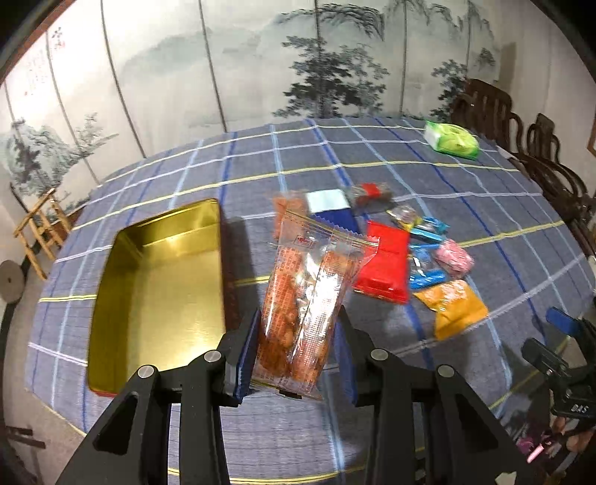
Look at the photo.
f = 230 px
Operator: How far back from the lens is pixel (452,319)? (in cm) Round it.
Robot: 18 centimeters
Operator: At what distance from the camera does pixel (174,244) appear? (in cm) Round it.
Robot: 30 centimeters
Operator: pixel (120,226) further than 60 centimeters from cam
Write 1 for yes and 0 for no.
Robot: 0
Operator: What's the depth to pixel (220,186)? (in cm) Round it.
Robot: 39 centimeters
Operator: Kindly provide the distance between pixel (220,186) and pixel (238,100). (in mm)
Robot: 800 millimeters
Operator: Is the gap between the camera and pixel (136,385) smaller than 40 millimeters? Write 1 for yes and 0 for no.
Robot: 0
